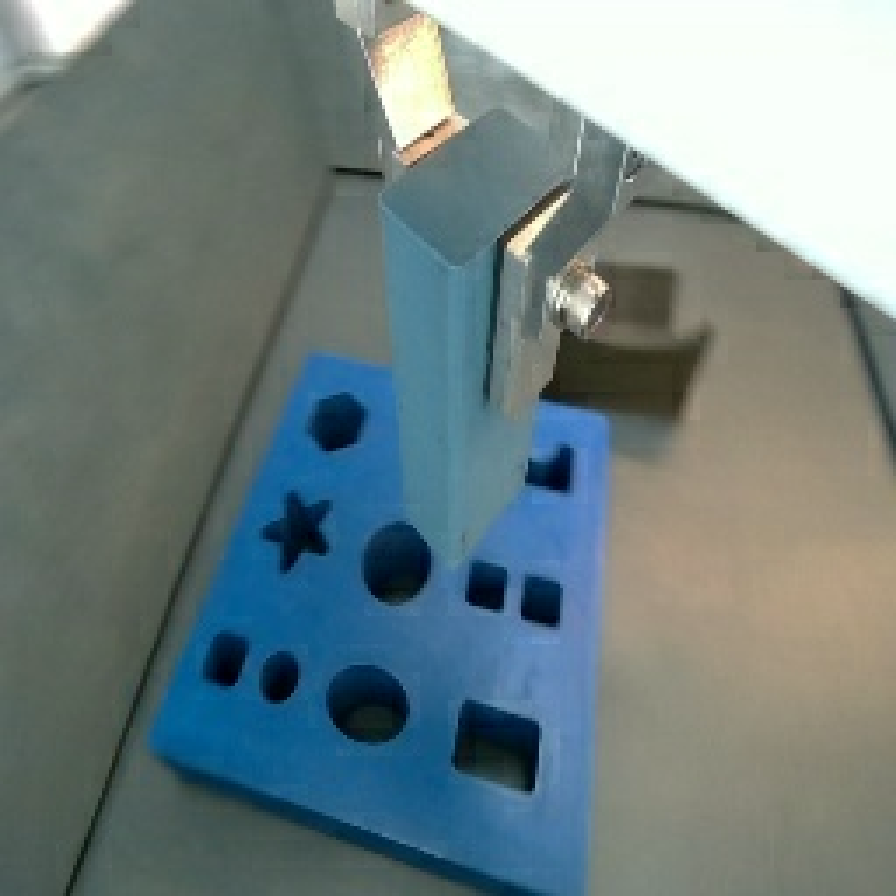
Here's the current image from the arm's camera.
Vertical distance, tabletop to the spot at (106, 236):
0.115 m
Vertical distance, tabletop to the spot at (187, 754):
0.050 m
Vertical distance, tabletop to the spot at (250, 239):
0.045 m
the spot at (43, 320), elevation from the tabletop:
0.113 m
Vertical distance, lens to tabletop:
0.343 m
